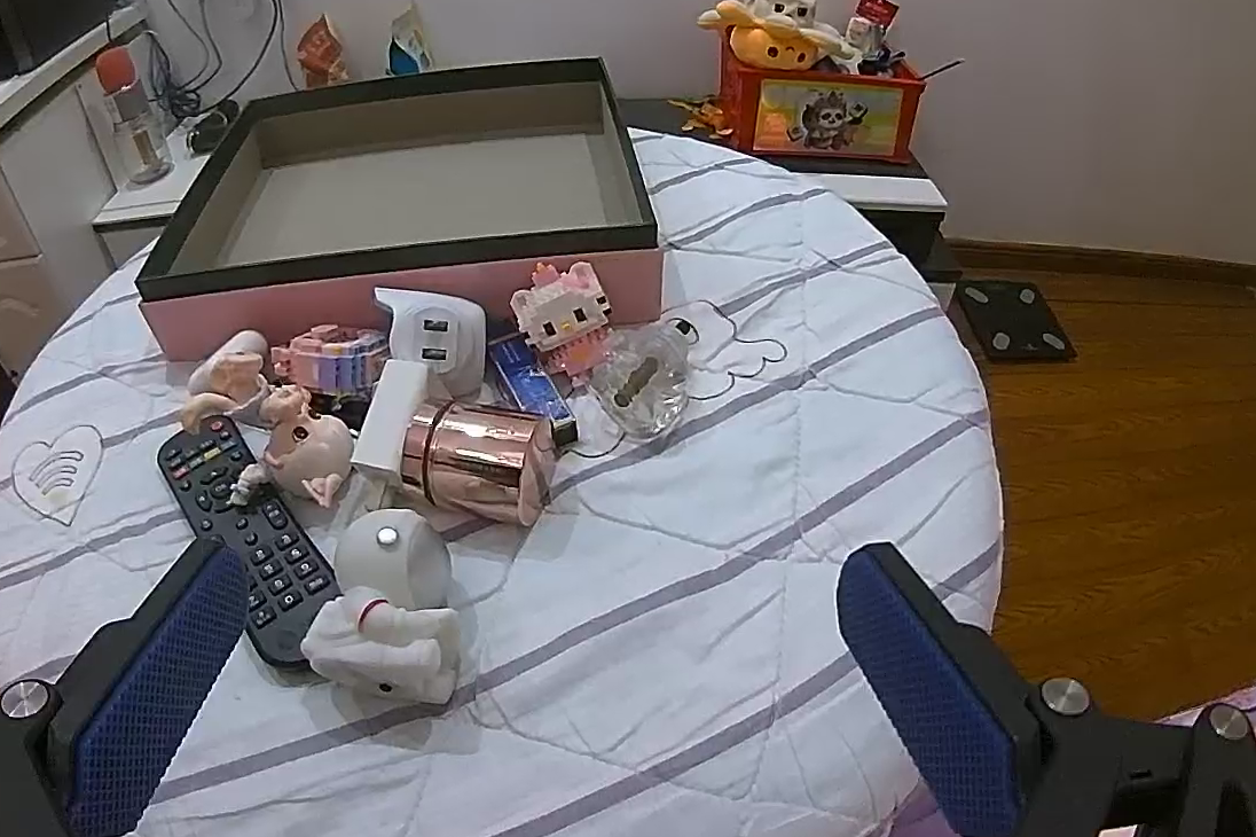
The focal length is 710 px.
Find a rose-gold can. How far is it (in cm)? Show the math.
Location: (484, 461)
Edge pixels: (466, 511), (489, 405)
Apparent size = √((489 - 466)² + (511 - 405)²) = 108 px
Real size ≈ 4.3 cm
Distance from the camera = focal length · real size / apparent size = 710 · 4.3 / 108 = 28.3 cm
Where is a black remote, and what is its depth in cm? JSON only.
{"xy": [287, 575], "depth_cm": 26.0}
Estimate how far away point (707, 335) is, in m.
0.355
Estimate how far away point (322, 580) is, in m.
0.257
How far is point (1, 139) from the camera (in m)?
0.843
